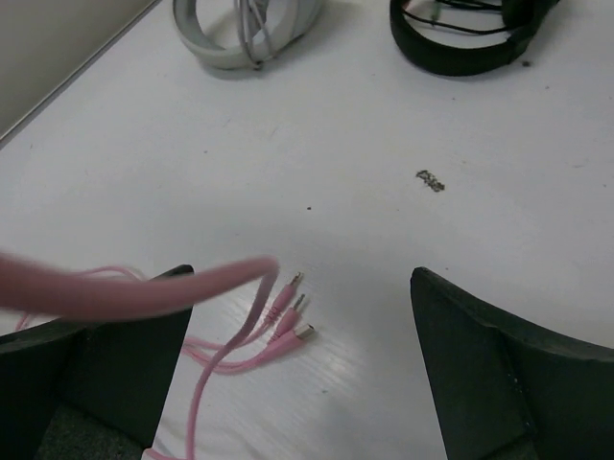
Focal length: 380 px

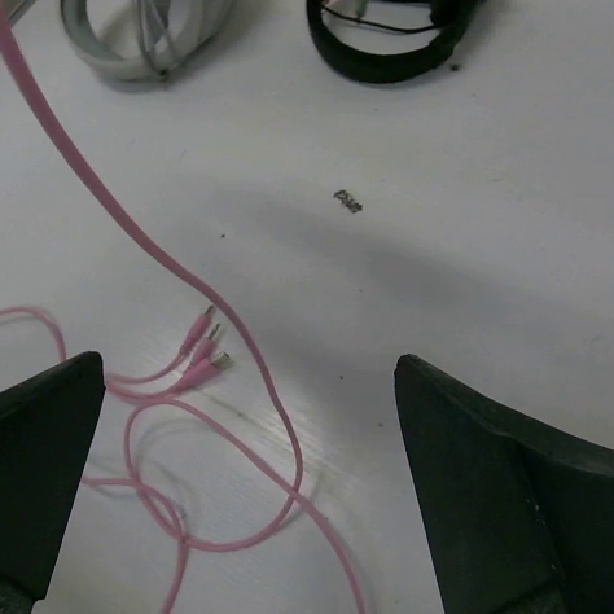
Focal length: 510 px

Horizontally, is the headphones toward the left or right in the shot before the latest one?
Right
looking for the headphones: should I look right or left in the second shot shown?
Right
